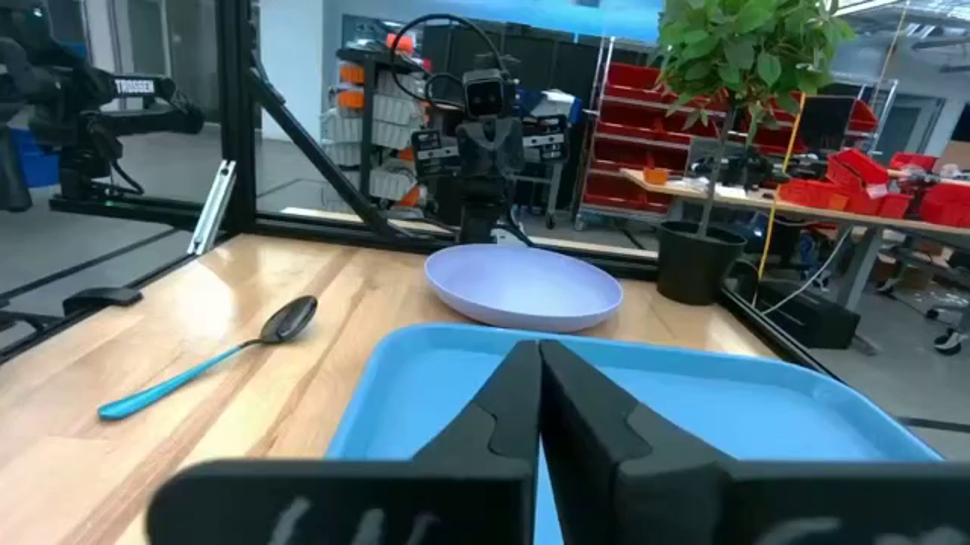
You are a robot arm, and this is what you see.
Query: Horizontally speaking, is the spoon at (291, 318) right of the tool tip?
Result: No
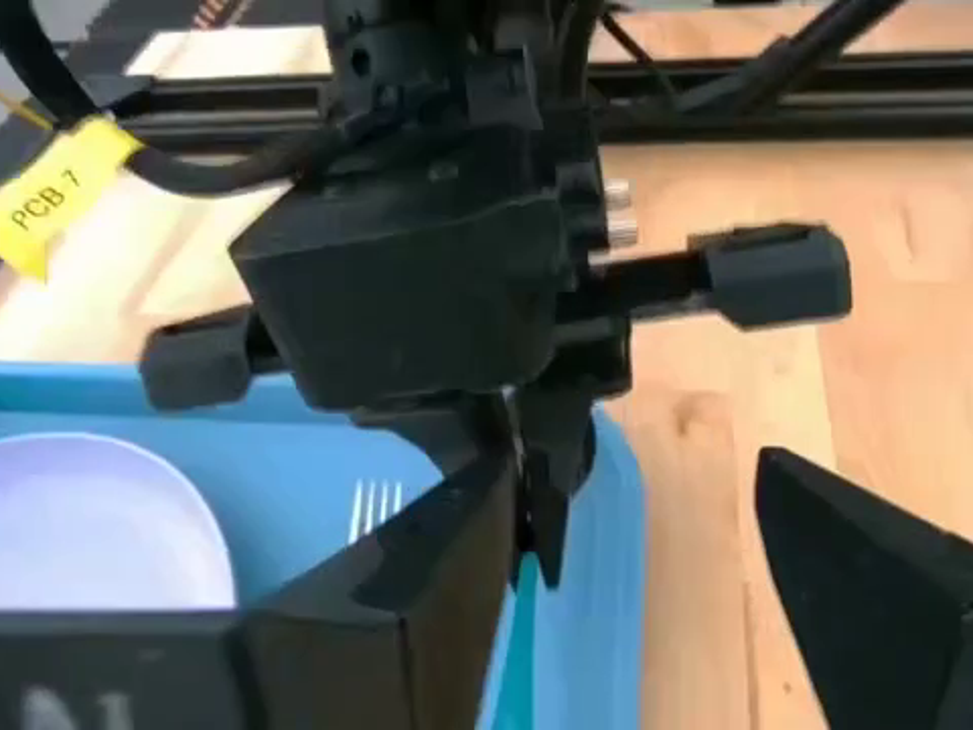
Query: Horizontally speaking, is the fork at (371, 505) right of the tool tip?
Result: No
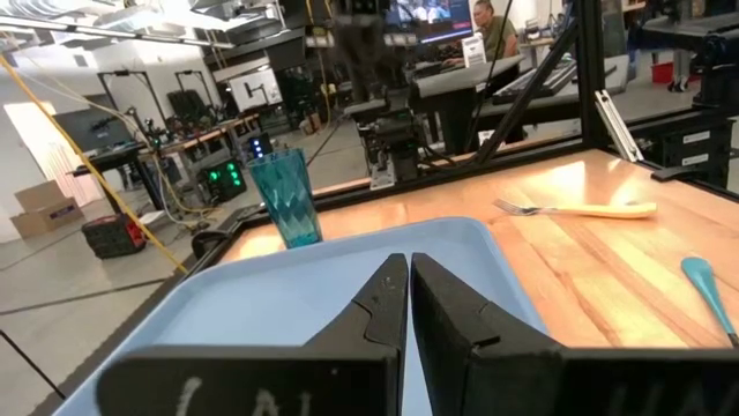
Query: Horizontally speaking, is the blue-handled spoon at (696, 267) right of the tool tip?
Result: Yes
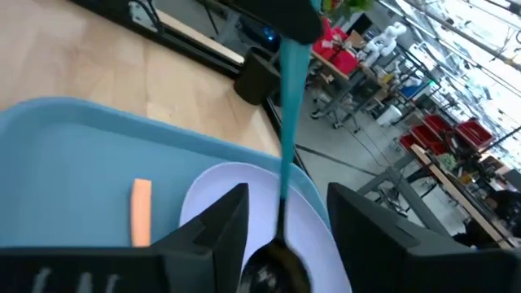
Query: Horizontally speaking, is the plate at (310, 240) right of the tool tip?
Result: Yes
